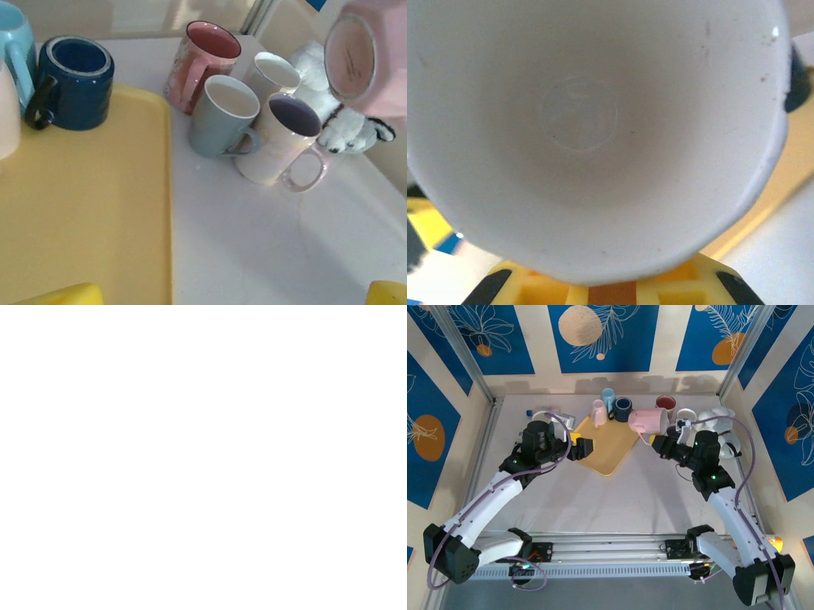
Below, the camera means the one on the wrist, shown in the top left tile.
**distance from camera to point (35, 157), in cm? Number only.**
41.2

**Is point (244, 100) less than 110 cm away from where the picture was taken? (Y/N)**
Y

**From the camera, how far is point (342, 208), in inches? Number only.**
21.9

